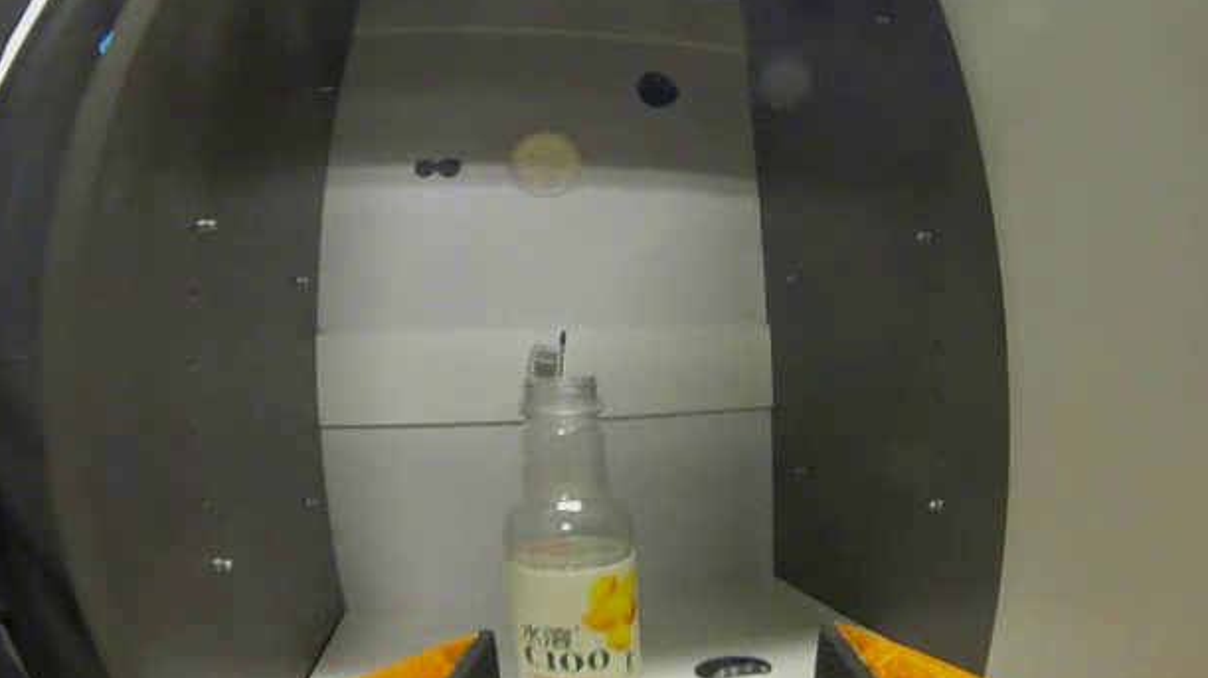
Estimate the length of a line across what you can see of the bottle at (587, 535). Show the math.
Physical span ≈ 5.9 cm
Edges: (507, 539), (634, 533)
Span in the image = √((634 − 507)² + (539 − 533)²) = 127 px
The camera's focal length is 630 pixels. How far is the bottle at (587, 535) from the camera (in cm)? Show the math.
Distance from the camera = focal length × physical span / span in the image = 630 × 5.9 / 127 = 29.3 cm
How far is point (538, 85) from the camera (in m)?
0.47
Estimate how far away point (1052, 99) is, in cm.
20.6
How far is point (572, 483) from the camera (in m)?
0.29
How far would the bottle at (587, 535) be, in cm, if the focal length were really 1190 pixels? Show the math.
Distance from the camera = focal length × physical span / span in the image = 1190 × 5.9 / 127 = 55.3 cm
